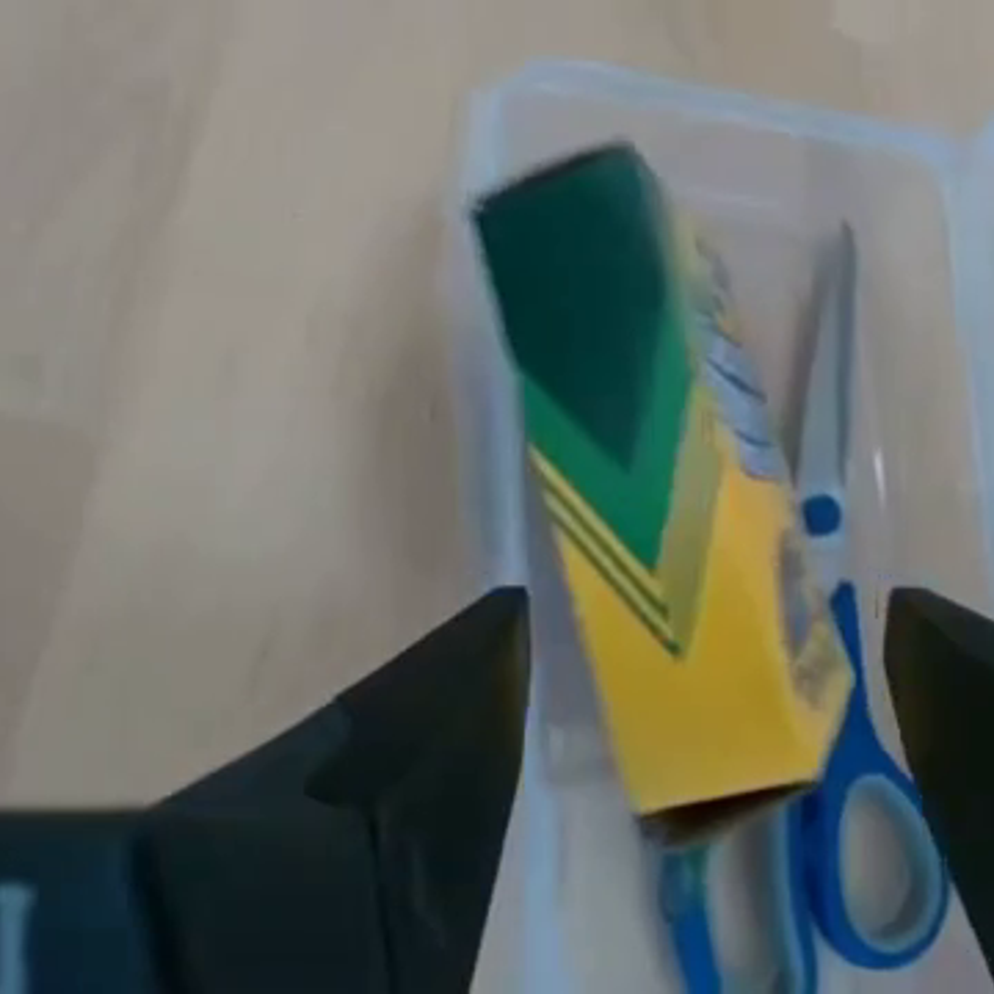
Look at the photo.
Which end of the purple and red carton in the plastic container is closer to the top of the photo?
The carton isn't purple and red but green and yellow, and its dark green end is closer to the top.
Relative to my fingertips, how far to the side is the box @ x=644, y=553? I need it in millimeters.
5 millimeters left
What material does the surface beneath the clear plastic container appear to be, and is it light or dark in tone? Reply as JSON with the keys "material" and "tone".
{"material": "wood", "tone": "light"}
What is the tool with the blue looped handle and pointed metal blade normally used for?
It is a pair of scissors, normally used for cutting things such as paper.
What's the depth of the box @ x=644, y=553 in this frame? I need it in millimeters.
137 millimeters
